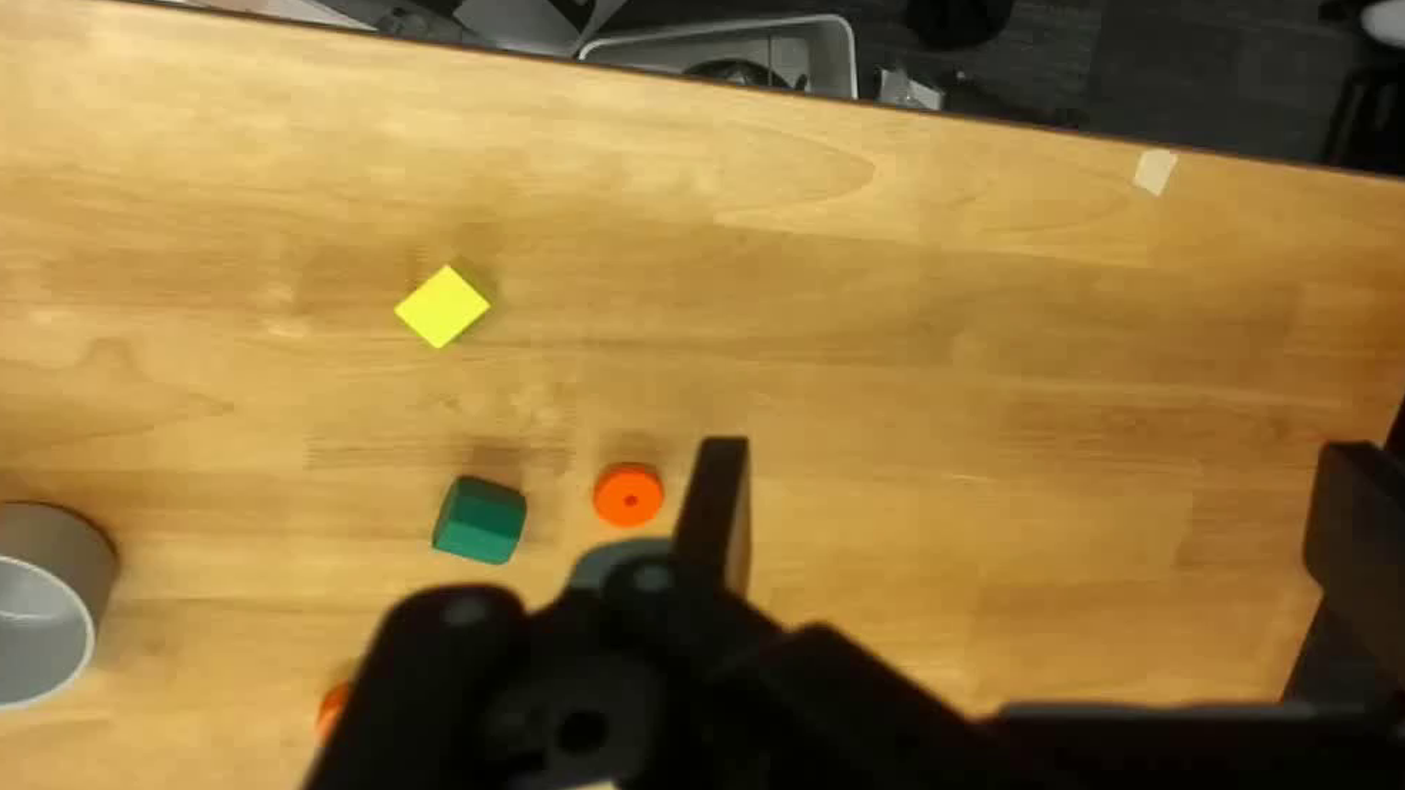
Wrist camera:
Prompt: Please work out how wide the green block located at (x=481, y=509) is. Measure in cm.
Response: around 4.2 centimetres

